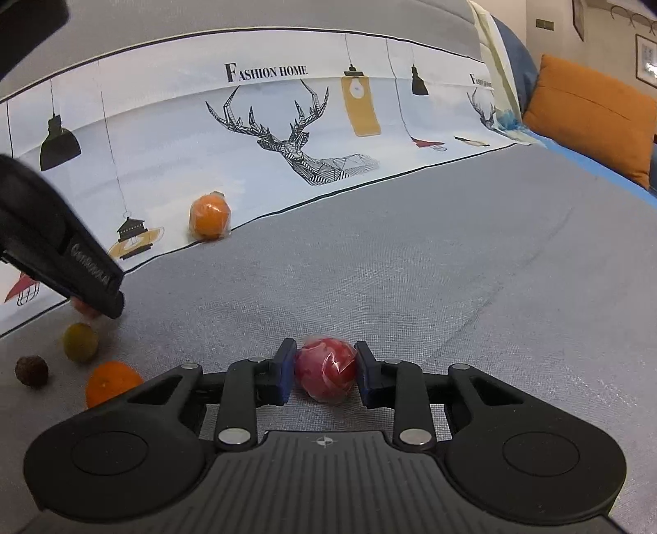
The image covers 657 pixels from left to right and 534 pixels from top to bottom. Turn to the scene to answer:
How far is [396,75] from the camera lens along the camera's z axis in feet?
1.569

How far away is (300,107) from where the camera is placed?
0.401 meters

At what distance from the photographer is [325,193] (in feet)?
1.083

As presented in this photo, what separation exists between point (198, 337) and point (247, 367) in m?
0.097

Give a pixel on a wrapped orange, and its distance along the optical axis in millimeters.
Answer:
(210, 215), 245 millimeters

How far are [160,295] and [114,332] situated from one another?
0.151 ft

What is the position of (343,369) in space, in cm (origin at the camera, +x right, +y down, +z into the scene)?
(0.7, 3.9, 12.1)

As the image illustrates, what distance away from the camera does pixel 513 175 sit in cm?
40.9

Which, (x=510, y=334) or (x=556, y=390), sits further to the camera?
(x=510, y=334)

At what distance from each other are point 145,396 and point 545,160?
752 mm

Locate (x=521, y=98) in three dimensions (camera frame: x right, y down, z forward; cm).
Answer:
(68.9, -62.2, 79.0)

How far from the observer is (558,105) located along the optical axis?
0.701 m

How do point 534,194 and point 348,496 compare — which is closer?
point 348,496

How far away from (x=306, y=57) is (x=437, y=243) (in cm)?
35.2

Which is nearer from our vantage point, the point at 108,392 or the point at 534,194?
the point at 108,392

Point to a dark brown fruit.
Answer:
(31, 371)

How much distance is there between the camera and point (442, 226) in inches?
10.78

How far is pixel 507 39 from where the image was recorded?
0.682m

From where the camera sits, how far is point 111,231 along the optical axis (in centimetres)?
27.1
